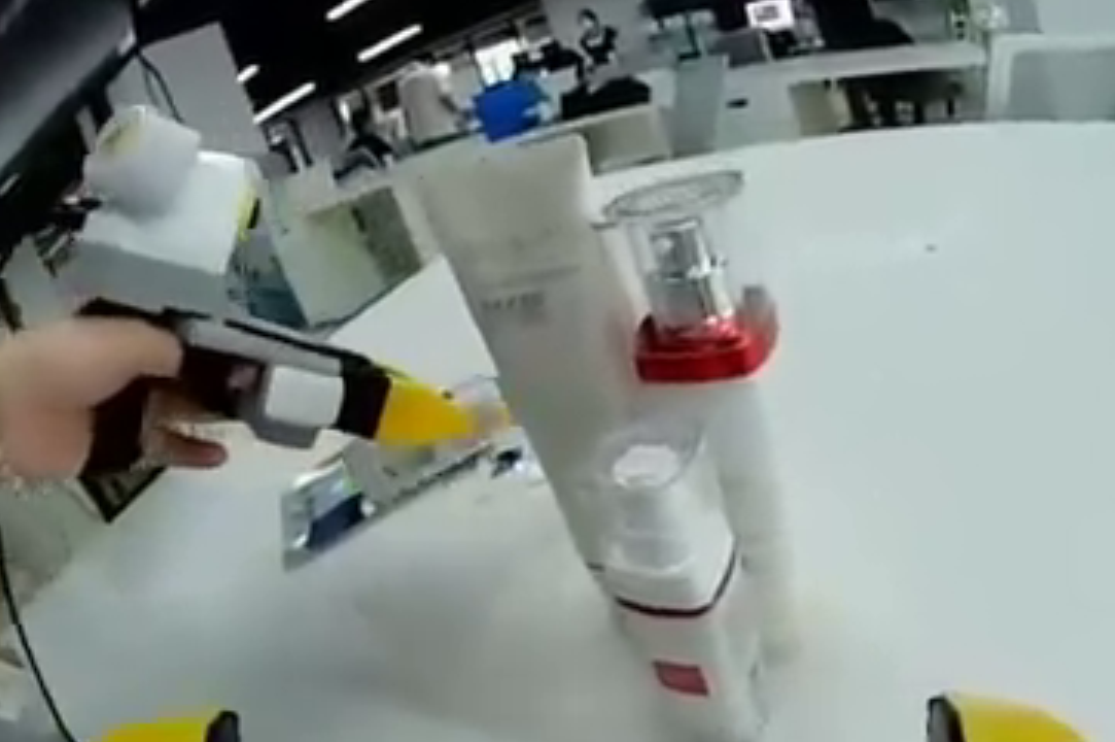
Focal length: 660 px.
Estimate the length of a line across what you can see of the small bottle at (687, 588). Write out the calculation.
Physical size: about 3.3 cm
Endpoints: (618, 613), (738, 571)
Size in the image = sqrt((738 - 618)^2 + (613 - 571)^2) = 127 px
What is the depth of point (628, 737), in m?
0.219
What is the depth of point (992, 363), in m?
0.328
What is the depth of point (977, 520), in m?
0.243
